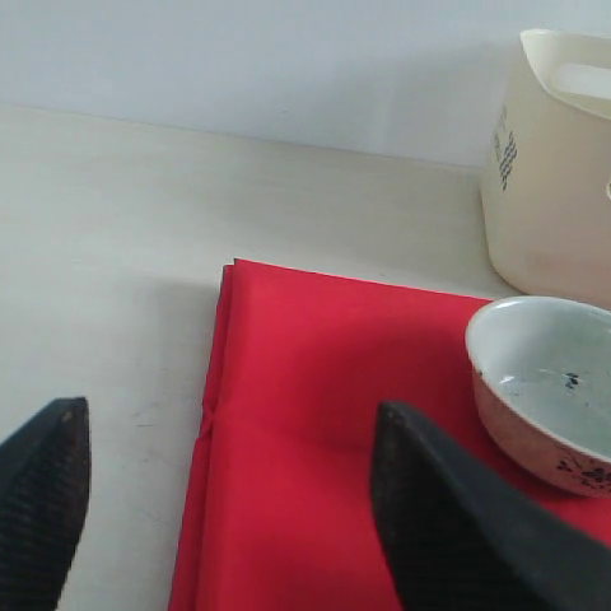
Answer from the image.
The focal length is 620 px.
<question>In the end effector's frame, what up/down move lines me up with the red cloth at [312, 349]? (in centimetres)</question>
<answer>10.1 down</answer>
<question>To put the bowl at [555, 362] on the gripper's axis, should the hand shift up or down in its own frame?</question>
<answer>down</answer>
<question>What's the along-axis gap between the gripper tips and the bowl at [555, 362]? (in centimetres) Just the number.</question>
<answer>22.5</answer>
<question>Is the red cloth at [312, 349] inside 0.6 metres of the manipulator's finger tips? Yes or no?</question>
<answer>Yes</answer>
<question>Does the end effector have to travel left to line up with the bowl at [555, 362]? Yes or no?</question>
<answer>No</answer>
